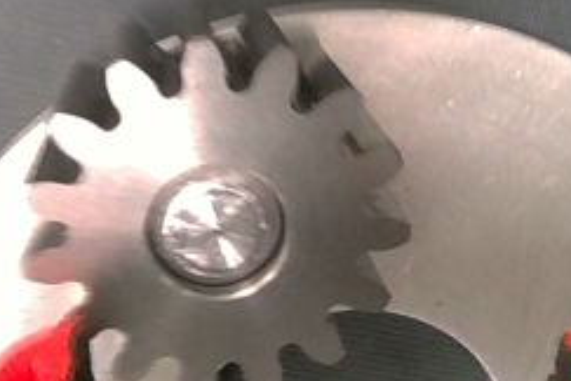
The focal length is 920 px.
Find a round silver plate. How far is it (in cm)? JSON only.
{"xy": [558, 203], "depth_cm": 13.3}
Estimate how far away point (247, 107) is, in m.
0.10
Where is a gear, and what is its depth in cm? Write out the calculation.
Position in the image: (207, 175)
Opposite edges: (93, 319), (349, 87)
Size in the image = sqrt((349 - 93)**2 + (319 - 87)**2) = 345 px
Physical size ~ 3.8 cm
Distance = focal length * physical size / size in the image = 920 * 3.8 / 345 = 10.1 cm
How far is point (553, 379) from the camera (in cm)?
9.6
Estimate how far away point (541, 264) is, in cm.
13.6
